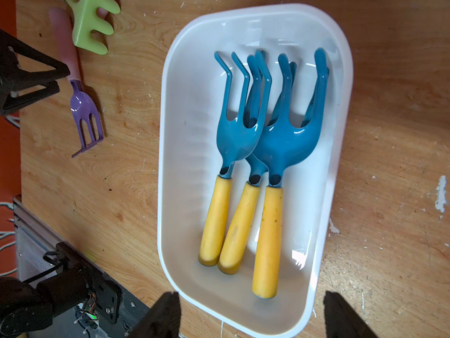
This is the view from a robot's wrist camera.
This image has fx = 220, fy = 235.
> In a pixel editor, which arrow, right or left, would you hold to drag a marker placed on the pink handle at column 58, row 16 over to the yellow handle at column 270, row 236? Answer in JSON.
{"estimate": "right"}
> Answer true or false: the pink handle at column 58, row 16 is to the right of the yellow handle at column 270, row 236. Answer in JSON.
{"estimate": "false"}
